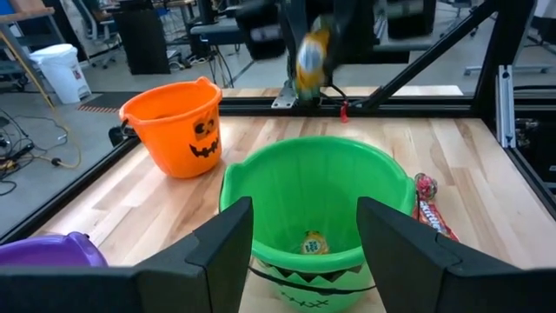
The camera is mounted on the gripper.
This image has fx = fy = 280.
the purple basket at (55,250) in-plane end effector correction: Left by 196 millimetres / down by 94 millimetres.
finger-to-bucket at (306,176) gap: 228 millimetres.
